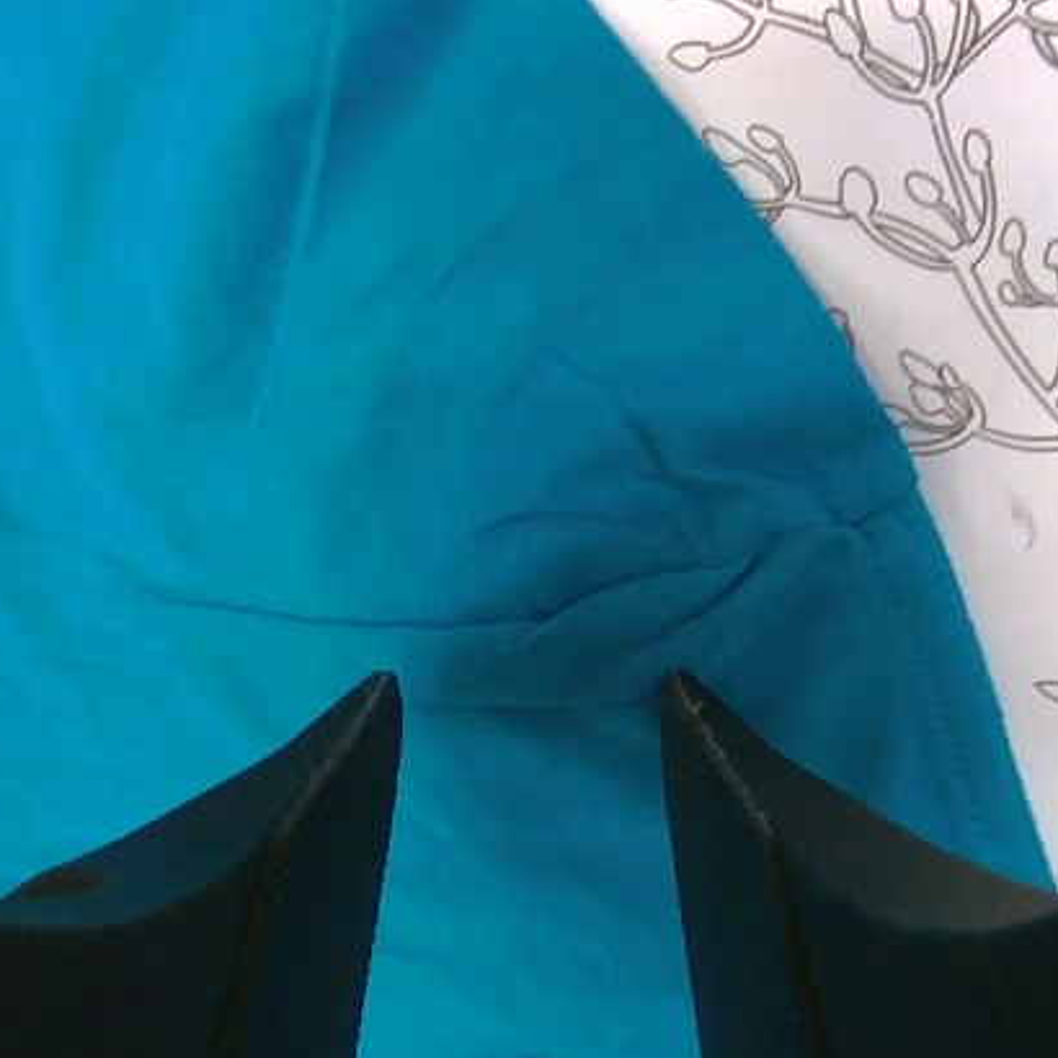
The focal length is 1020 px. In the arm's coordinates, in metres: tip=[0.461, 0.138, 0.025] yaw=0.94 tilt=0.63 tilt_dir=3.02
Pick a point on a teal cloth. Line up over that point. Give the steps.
Teal cloth: at (236, 321)
Where the gripper would land: (550, 667)
Error right in the picture ≈ -0.049 m
Error up in the picture ≈ 0.052 m
Picture right, in the arm's axes = (cos(yaw), sin(yaw)) = (cos(0.94), sin(0.94)) = (0.590, 0.808)
Picture up, in the arm's axes = (-sin(yaw), cos(yaw)) = (-0.808, 0.590)
Move = error right × picture right + error up × picture up = -0.049 × (0.590, 0.808) + 0.052 × (-0.808, 0.590) = (-0.071, -0.009) m
New position = tip + move = (0.461, 0.138) + (-0.071, -0.009) = (0.390, 0.129) m
Distance to move = √((-0.071)² + (-0.009)²) = 0.072 m
Lined up already (within 0.02 m)? 0.072 ≥ 0.02, so no
